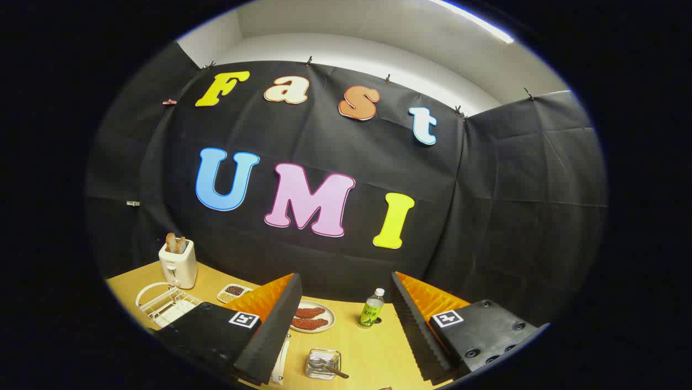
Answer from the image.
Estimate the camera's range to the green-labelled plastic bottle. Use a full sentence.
The green-labelled plastic bottle appears at a camera distance of 451 millimeters.
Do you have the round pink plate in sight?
no
